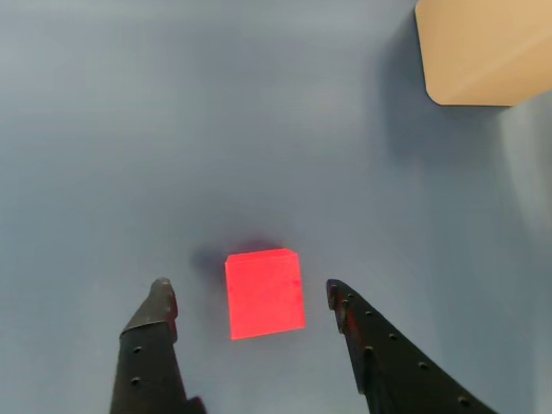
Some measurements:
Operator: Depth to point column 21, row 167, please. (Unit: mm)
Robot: 154
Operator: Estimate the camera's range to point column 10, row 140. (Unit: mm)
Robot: 153
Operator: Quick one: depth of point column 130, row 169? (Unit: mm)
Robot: 161
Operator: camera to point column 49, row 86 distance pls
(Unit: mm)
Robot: 156
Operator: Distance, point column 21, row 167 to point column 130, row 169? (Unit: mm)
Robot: 60
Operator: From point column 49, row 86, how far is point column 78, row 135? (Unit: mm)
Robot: 34
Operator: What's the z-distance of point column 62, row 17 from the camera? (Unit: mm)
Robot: 157
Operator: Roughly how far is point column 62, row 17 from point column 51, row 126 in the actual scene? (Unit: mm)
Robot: 67
